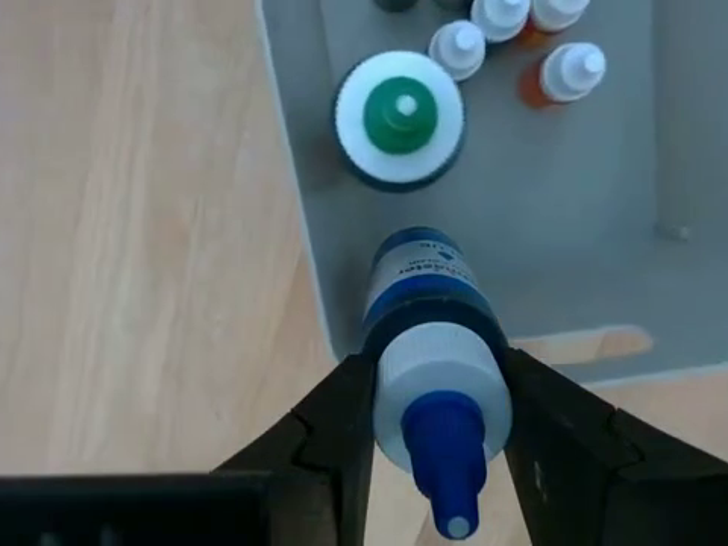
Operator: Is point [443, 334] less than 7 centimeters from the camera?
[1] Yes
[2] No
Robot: [2]
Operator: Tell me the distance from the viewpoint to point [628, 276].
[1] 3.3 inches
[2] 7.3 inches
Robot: [2]
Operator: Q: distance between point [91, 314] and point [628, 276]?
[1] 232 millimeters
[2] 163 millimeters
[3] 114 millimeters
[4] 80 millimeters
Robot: [1]
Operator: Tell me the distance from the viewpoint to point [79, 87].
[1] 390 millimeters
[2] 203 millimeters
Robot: [2]
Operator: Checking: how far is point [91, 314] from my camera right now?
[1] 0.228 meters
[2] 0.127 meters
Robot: [1]
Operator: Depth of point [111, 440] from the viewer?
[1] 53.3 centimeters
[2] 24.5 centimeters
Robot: [2]
